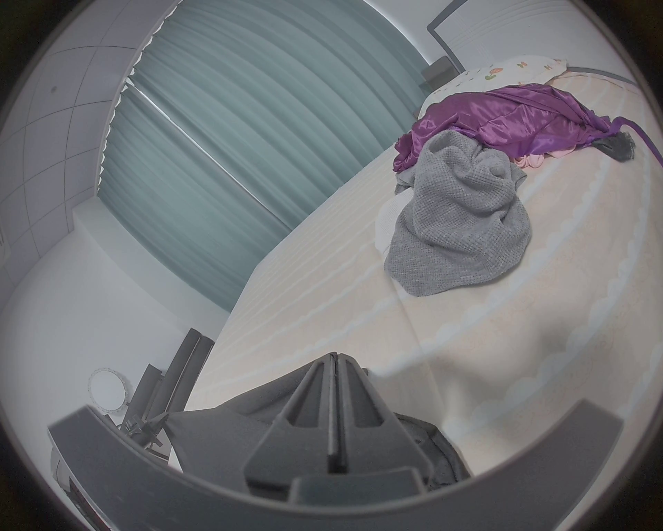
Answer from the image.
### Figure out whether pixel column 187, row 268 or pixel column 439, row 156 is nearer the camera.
Pixel column 439, row 156

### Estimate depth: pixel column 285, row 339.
338 millimeters

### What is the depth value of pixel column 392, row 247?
227 millimeters

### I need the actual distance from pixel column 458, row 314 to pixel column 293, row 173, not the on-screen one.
1408 millimeters

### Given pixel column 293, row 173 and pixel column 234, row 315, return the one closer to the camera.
Pixel column 234, row 315

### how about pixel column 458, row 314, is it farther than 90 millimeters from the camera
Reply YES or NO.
YES

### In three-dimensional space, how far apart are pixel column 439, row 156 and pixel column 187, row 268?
2607 millimeters

